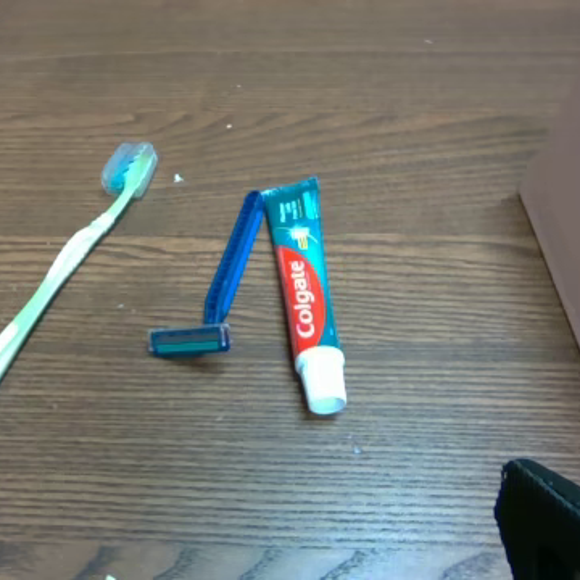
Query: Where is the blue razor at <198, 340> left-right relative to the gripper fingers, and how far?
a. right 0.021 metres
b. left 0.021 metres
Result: b
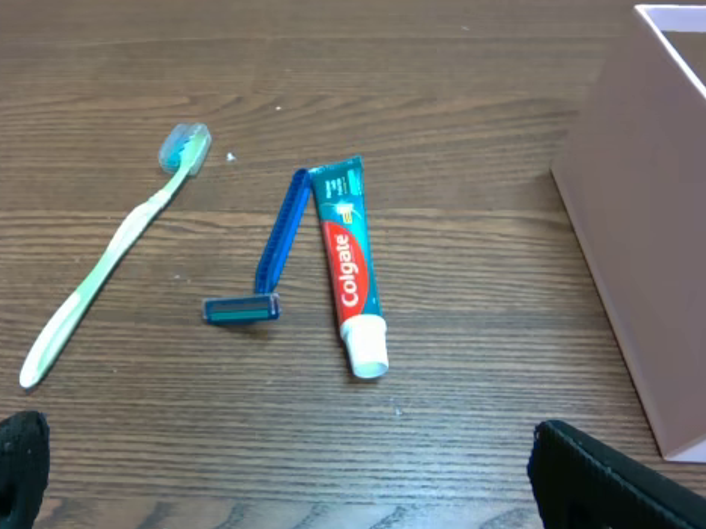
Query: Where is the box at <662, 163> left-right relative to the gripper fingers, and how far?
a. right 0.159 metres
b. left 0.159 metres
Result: a
